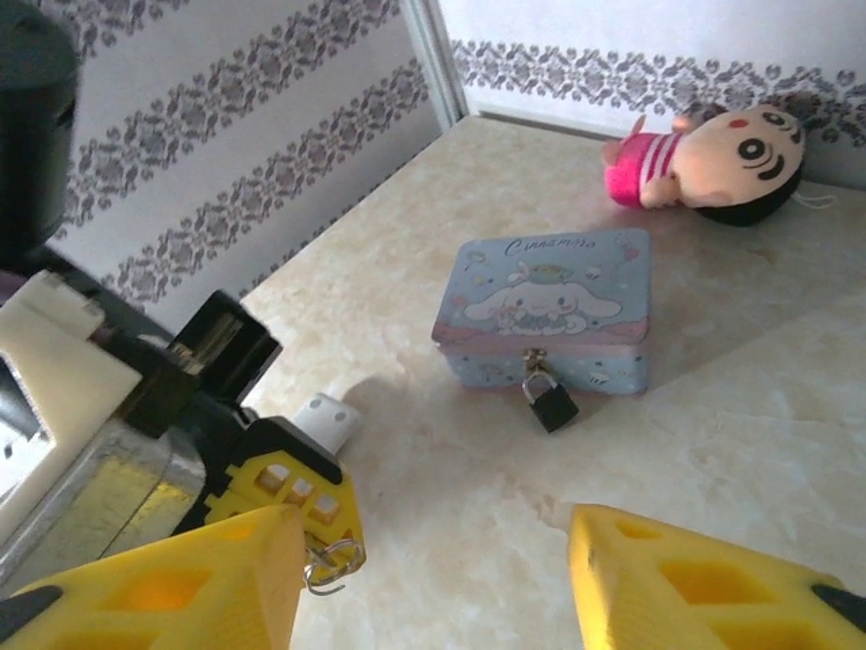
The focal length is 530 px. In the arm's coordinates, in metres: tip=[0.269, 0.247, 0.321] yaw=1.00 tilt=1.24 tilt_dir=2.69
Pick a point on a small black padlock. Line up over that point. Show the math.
Small black padlock: pixel (555, 406)
Spot straight below the gripper: below the picture
Offset right in the picture ≈ 0.000 m
Offset up in the picture ≈ 0.214 m
Picture right, in the arm's axes = (cos(yaw), sin(yaw)) = (cos(1.00), sin(1.00)) = (0.540, 0.841)
Picture up, in the arm's axes = (-sin(yaw), cos(yaw)) = (-0.841, 0.540)
Move = offset right × picture right + offset up × picture up = 0.000 × (0.540, 0.841) + 0.214 × (-0.841, 0.540) = (-0.180, 0.116) m
Goal = tip + move = (0.269, 0.247) + (-0.180, 0.116) = (0.089, 0.363) m
Distance to move = √((-0.180)² + 0.116²) = 0.214 m
Lined up to begin with (within 0.02 m)? 0.214 ≥ 0.02, so no
